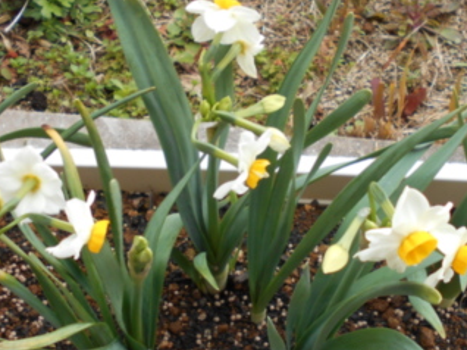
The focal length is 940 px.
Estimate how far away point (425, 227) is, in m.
0.544
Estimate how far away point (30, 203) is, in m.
0.586
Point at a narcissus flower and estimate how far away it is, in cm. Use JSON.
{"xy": [408, 233], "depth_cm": 54.3}
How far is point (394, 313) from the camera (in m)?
0.831
